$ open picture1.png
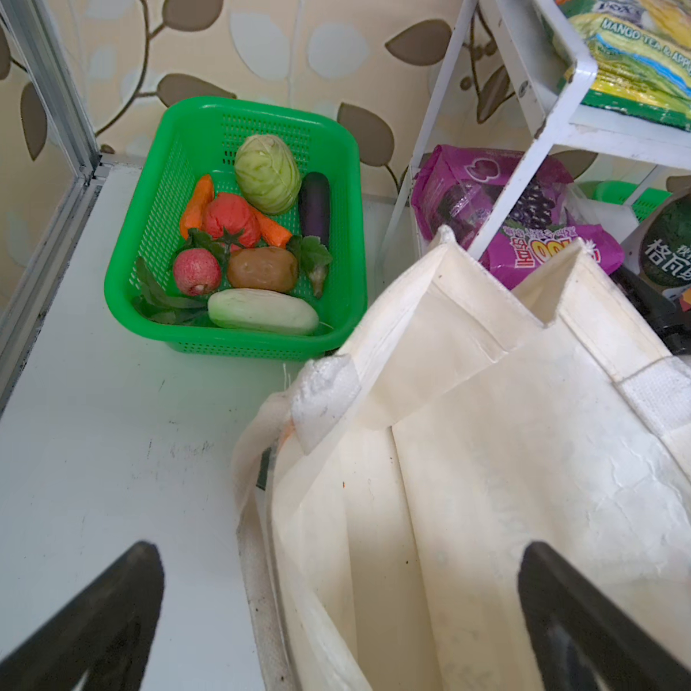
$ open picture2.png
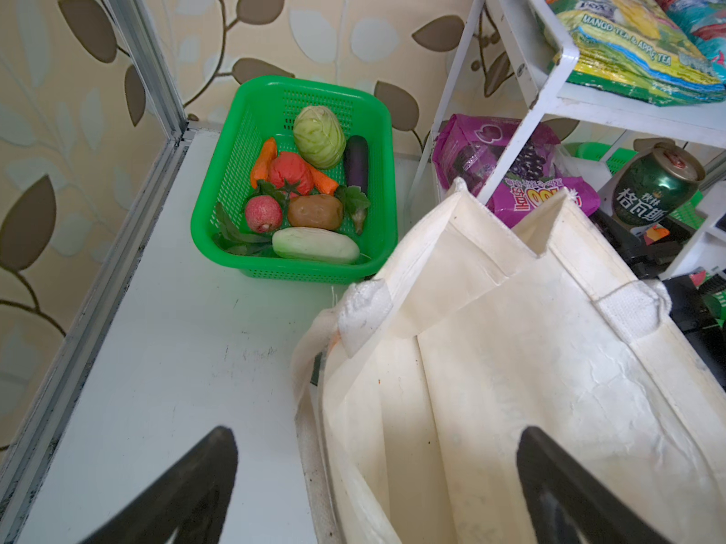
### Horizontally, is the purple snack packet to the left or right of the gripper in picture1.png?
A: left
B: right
B

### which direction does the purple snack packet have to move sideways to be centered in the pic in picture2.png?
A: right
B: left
B

